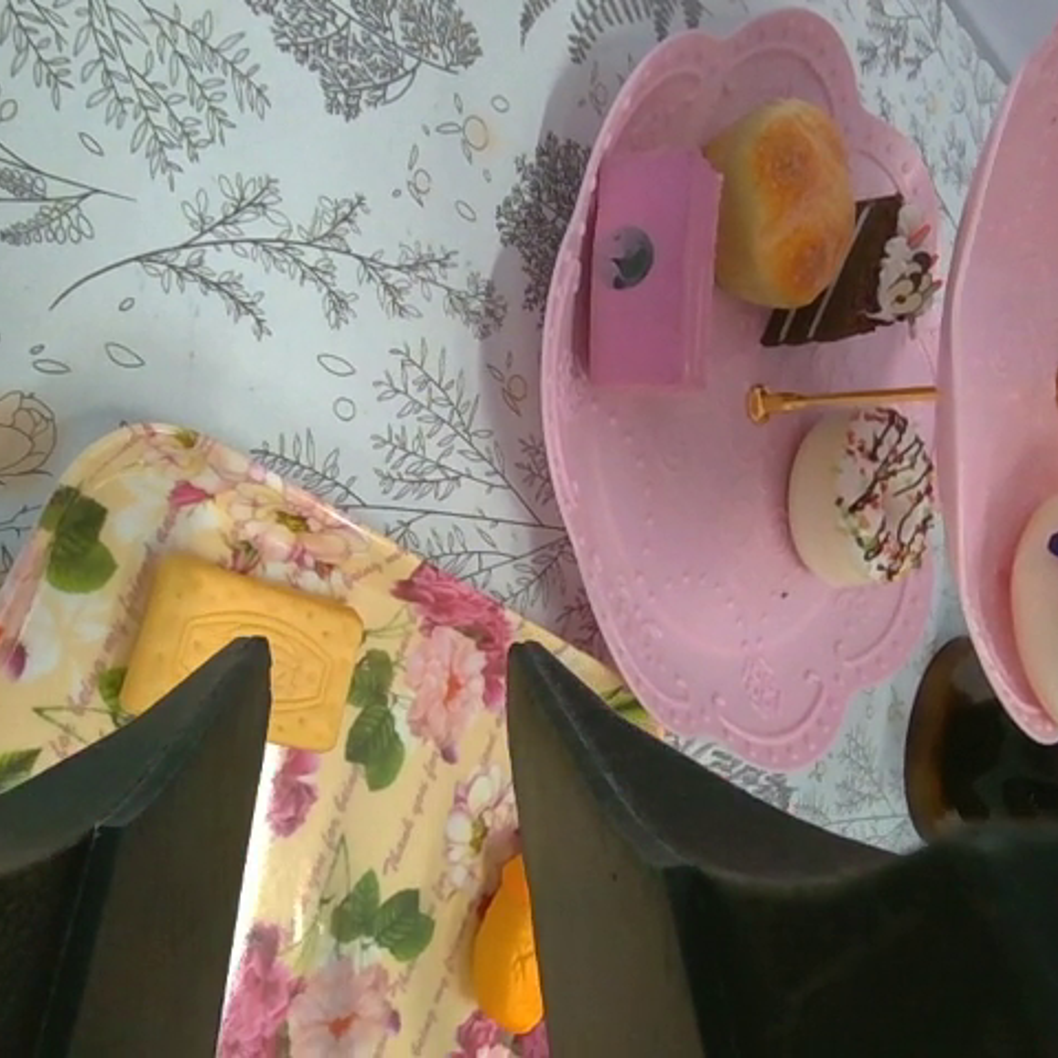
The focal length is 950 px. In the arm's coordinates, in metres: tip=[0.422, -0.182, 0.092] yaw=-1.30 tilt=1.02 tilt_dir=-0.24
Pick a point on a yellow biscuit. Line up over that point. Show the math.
Yellow biscuit: at (214, 607)
Spot straight below the gripper: (187, 616)
Gap right in the image ≈ 0.007 m
Gap up in the image ≈ 0.002 m
Image right, in the arm's axes = (cos(yaw), sin(yaw)) = (cos(-1.30), sin(-1.30)) = (0.267, -0.964)
Image up, in the arm's axes = (-sin(yaw), cos(yaw)) = (0.964, 0.267)
Move = gap right × image right + gap up × image up = 0.007 × (0.267, -0.964) + 0.002 × (0.964, 0.267) = (0.004, -0.006) m
Target = tip + move = (0.422, -0.182) + (0.004, -0.006) = (0.426, -0.188) m
Distance to move = √(0.004² + (-0.006)²) = 0.007 m
Lined up before the move (within 0.02 m)? 0.007 < 0.02, so yes
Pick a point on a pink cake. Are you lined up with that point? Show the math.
Pink cake: at (655, 208)
Spot straight below the gripper: (187, 616)
Gap right in the image ≈ 0.128 m
Gap up in the image ≈ 0.108 m
Image right, in the arm's axes = (cos(yaw), sin(yaw)) = (cos(-1.30), sin(-1.30)) = (0.267, -0.964)
Image up, in the arm's axes = (-sin(yaw), cos(yaw)) = (0.964, 0.267)
Move = gap right × image right + gap up × image up = 0.128 × (0.267, -0.964) + 0.108 × (0.964, 0.267) = (0.138, -0.095) m
Target = tip + move = (0.422, -0.182) + (0.138, -0.095) = (0.560, -0.277) m
Distance to move = √(0.138² + (-0.095)²) = 0.168 m
Lined up (within 0.02 m)? 0.168 ≥ 0.02, so no
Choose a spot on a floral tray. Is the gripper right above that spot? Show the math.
Floral tray: at (382, 843)
Spot straight below the gripper: (187, 616)
Gap right in the image ≈ 0.060 m
Gap up in the image ≈ -0.065 m
Image right, in the arm's axes = (cos(yaw), sin(yaw)) = (cos(-1.30), sin(-1.30)) = (0.267, -0.964)
Image up, in the arm's axes = (-sin(yaw), cos(yaw)) = (0.964, 0.267)
Move = gap right × image right + gap up × image up = 0.060 × (0.267, -0.964) + (-0.065) × (0.964, 0.267) = (-0.047, -0.075) m
Target = tip + move = (0.422, -0.182) + (-0.047, -0.075) = (0.375, -0.257) m
Distance to move = √((-0.047)² + (-0.075)²) = 0.089 m
Lined up (within 0.02 m)? 0.089 ≥ 0.02, so no
